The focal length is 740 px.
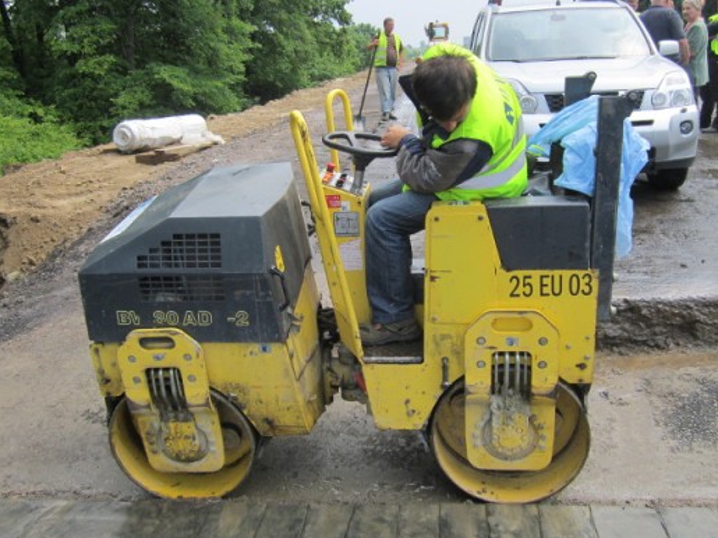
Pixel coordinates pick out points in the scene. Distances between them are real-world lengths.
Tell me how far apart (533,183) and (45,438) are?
300 centimetres

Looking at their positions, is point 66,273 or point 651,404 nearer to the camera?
point 651,404

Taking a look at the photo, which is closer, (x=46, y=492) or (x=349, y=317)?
(x=349, y=317)

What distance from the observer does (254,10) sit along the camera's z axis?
1185 inches

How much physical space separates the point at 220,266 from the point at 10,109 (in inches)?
826

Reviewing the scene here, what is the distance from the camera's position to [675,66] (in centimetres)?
669

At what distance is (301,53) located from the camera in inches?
1263

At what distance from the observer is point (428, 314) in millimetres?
2980

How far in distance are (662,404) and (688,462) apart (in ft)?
1.62

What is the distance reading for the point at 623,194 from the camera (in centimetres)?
303

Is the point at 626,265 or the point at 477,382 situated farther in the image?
the point at 626,265

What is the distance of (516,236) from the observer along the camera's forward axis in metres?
2.84

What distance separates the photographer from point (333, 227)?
10.7 ft

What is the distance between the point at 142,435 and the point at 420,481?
1286 millimetres

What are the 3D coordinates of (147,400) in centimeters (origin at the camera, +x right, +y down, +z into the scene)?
(-88, 55, 309)

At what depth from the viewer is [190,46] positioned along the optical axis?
2480cm

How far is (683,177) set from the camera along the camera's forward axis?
6.88 meters

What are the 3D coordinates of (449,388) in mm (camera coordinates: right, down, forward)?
(376, 494, 3113)

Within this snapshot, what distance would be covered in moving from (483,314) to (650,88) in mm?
4337

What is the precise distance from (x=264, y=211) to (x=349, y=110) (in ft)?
2.90

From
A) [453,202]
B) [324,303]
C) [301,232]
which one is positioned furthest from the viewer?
[324,303]

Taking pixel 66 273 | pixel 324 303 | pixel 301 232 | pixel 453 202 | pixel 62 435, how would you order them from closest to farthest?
1. pixel 453 202
2. pixel 301 232
3. pixel 62 435
4. pixel 324 303
5. pixel 66 273

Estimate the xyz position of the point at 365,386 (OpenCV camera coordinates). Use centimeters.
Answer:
(3, 50, 320)
